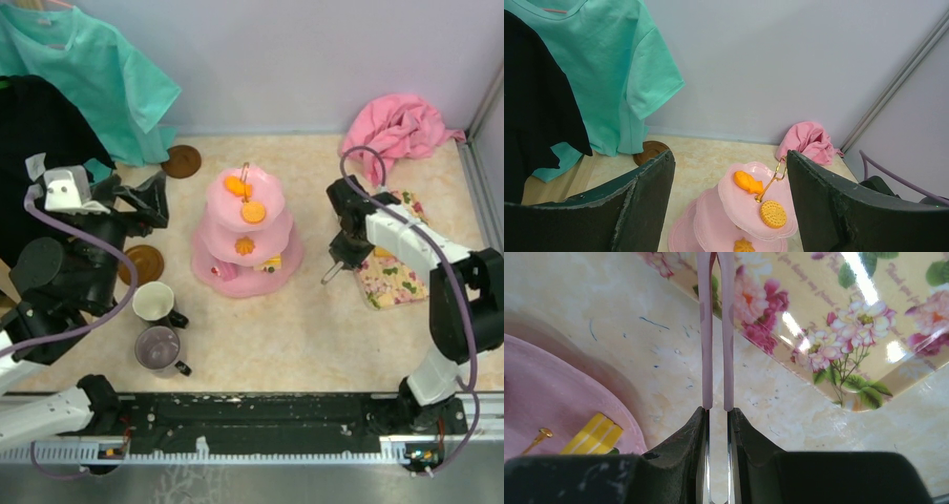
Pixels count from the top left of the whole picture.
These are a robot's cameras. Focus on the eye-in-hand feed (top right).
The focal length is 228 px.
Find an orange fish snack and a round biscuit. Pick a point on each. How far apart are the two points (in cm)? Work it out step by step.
Orange fish snack: pixel (748, 182), depth ≈ 41.0 cm
Round biscuit: pixel (774, 213), depth ≈ 38.1 cm
Gap across the image ≈ 6.2 cm
Depth gap = 41.0 − 38.1 = 2.9 cm
Distance = √(gap across the image² + depth gap²) = √(6.2² + 2.9²) = 6.8 cm
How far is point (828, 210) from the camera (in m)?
0.086
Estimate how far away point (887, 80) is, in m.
0.828
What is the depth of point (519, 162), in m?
0.380
